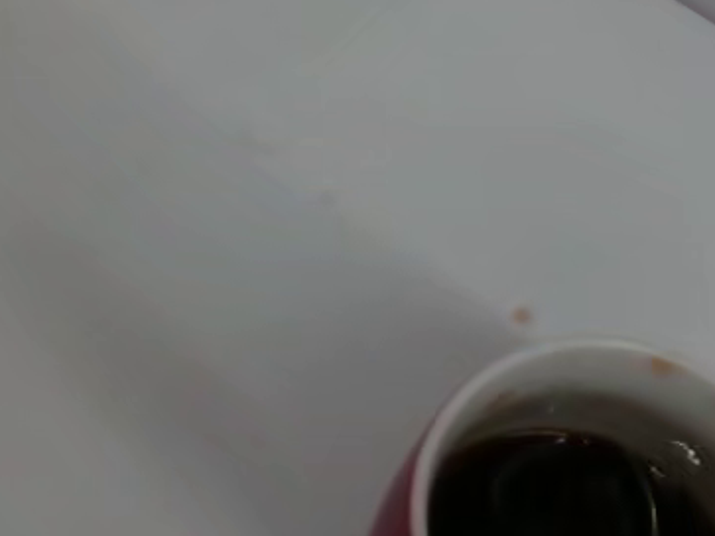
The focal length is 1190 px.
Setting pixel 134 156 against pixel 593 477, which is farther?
pixel 134 156

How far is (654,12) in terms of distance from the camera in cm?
42.4

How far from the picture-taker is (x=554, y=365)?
0.261 metres

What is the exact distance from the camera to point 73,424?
324mm

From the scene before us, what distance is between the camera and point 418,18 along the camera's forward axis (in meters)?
0.414

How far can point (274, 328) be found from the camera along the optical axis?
344 millimetres

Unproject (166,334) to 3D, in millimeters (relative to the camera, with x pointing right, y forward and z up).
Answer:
(-53, 341, -18)

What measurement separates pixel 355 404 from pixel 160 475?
55 mm

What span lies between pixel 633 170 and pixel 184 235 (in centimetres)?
14.6

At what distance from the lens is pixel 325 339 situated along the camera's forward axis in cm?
34.3

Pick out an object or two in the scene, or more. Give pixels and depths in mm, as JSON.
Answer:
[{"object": "blue spoon", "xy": [658, 533], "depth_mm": 294}]

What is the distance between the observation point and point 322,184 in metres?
0.372

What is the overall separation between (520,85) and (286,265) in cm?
10.8

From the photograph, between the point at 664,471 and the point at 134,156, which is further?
the point at 134,156

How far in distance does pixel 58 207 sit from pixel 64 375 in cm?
5.5

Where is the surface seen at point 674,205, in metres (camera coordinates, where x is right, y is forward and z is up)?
(0.102, 0.378, 0.020)

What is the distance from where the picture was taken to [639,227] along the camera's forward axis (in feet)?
1.223
